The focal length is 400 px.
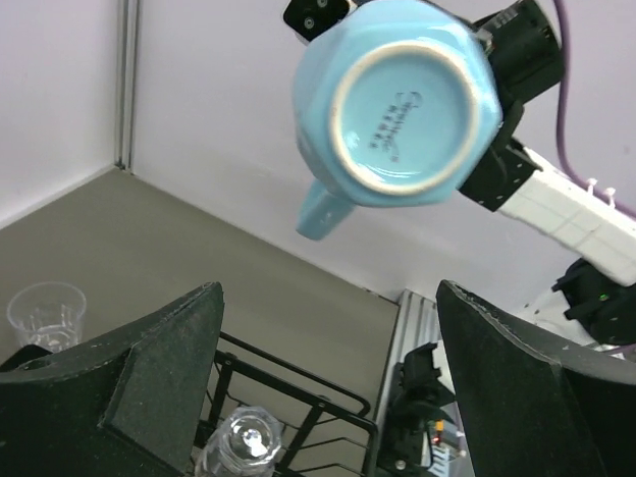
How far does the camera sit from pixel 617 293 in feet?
1.363

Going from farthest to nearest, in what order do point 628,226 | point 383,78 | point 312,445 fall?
point 312,445 → point 628,226 → point 383,78

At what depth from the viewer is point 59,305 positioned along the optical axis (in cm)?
58.6

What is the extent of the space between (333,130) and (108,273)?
0.678m

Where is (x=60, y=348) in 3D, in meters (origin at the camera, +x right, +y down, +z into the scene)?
(-0.361, 0.154, 0.559)

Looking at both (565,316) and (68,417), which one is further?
(565,316)

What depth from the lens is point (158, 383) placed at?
0.095 meters

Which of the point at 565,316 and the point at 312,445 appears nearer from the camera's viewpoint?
the point at 565,316

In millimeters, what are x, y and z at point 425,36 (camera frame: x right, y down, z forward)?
(31, -59, 115)

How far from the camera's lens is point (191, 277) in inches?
29.18

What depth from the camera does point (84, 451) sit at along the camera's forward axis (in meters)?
0.069

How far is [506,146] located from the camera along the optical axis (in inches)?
13.48

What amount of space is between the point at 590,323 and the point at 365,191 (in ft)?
1.416

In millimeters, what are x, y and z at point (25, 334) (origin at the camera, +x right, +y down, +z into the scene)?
(-392, 129, 536)

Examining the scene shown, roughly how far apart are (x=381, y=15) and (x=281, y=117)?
0.695 meters

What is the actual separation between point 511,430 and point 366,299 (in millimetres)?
779

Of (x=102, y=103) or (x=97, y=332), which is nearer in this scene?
(x=97, y=332)

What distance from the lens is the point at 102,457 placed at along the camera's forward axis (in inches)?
2.91

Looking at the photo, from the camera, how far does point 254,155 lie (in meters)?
0.854

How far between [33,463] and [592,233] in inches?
17.91

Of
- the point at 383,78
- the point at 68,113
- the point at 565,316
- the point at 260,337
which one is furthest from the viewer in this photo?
the point at 68,113

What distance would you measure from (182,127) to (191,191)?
5.95 inches

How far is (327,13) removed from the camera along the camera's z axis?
1.000 feet
